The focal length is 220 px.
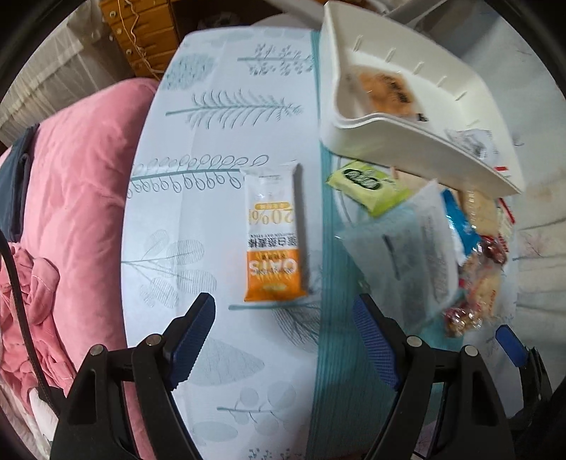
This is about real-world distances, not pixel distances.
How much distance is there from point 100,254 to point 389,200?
1.560ft

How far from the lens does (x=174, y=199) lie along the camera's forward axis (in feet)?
0.642

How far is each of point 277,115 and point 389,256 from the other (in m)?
0.185

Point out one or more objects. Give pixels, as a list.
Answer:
- thin black cable (16, 283)

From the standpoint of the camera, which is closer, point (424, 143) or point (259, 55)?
point (424, 143)

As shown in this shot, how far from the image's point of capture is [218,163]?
203 mm

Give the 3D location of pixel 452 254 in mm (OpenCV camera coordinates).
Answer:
(183, 15, 182)

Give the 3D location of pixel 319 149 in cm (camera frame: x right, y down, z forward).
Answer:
(4.0, -9.7, 21.5)

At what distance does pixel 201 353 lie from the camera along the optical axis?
0.183m

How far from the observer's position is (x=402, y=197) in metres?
0.170

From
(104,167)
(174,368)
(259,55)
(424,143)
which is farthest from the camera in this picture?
(104,167)

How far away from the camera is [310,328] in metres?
0.195

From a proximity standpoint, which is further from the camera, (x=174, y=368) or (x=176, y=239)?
(x=176, y=239)

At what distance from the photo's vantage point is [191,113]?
0.679 ft

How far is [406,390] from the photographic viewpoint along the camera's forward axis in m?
0.048

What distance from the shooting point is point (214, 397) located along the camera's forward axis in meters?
0.177

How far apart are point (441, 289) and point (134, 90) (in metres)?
0.676

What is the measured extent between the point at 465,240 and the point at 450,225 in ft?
0.087
